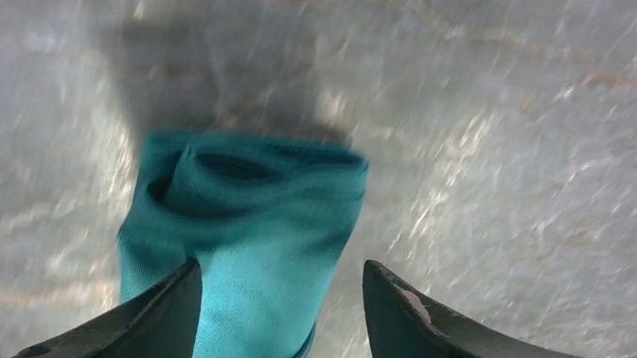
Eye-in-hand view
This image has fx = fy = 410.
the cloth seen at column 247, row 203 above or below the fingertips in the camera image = above
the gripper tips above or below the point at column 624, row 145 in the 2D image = below
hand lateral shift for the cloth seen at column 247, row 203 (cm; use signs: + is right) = -1.0
